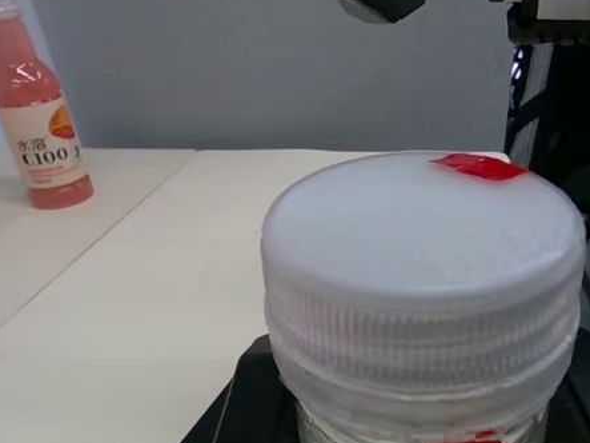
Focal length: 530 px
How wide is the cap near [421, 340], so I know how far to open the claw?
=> 3.5 centimetres
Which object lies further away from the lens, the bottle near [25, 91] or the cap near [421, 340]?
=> the bottle
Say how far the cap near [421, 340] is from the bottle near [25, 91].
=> 57.5 centimetres
